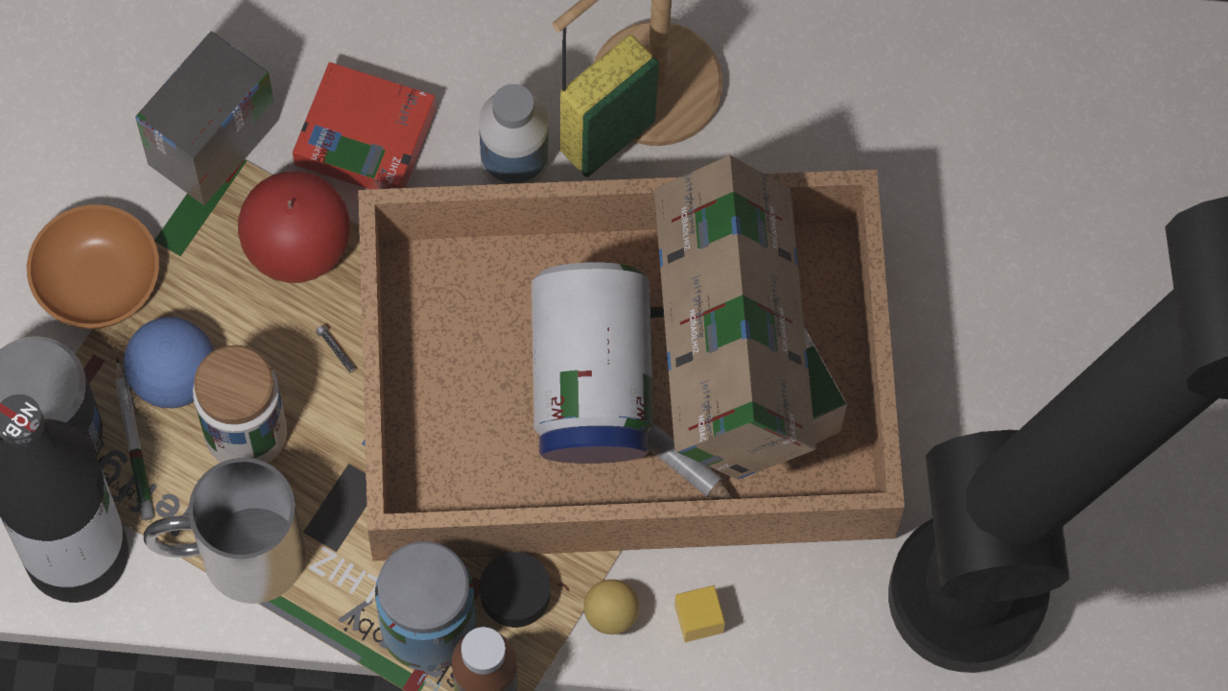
<question>distance from camera to the sponge at (x=608, y=106) (cm)? A rough figure will do. Spell it out.</question>
<answer>two hundred fifty-nine centimetres</answer>
<question>Tell me the distance from the camera to the bottle at (x=484, y=662). In cm, please. A rough figure will do. Spell it out.</question>
<answer>two hundred forty-seven centimetres</answer>
<question>Can you tell how far the jar at (x=239, y=405) is from the camera (cm)? A rough figure will do. Spell it out.</question>
<answer>two hundred fifty-three centimetres</answer>
<question>From where this photo was taken, how far away is point (x=170, y=98) (cm)? A rough figure will do. Spell it out.</question>
<answer>two hundred sixty-three centimetres</answer>
<question>Based on this photo, what's the distance between the mug at (x=240, y=531) and the sponge at (x=608, y=106) (cm)? A rough figure will do. Spell it out.</question>
<answer>forty-one centimetres</answer>
